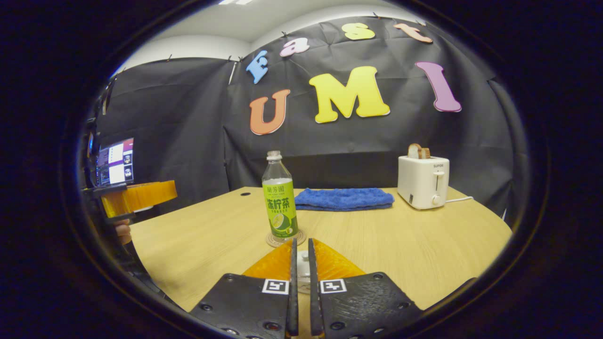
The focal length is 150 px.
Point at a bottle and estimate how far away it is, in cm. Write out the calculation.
Location: (277, 180)
Edges: (264, 198), (293, 194)
Size in the image = sqrt((293 - 264)^2 + (198 - 194)^2) = 29 px
Real size: about 5.4 cm
Depth = focal length * real size / size in the image = 150 * 5.4 / 29 = 27.9 cm
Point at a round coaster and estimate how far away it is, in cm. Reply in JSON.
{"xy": [300, 236], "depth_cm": 30.3}
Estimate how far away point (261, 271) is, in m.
0.080
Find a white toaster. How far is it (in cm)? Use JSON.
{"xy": [421, 172], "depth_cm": 30.3}
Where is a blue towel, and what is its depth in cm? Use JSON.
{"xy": [348, 199], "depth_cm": 45.8}
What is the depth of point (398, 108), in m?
0.470
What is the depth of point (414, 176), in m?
0.335
